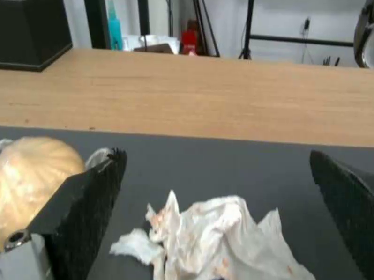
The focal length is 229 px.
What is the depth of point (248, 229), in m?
0.177
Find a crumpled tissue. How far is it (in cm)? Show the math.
Position in the image: (213, 248)
Opposite edges: (110, 247), (286, 241)
Span in the image = √((286 − 110)² + (247 − 241)²) = 176 px
True span ≈ 14.2 cm
Depth = focal length × true span ÷ span in the image = 229 × 14.2 ÷ 176 = 18.5 cm
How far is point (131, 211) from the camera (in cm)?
21.5
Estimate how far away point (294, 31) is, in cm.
255.2
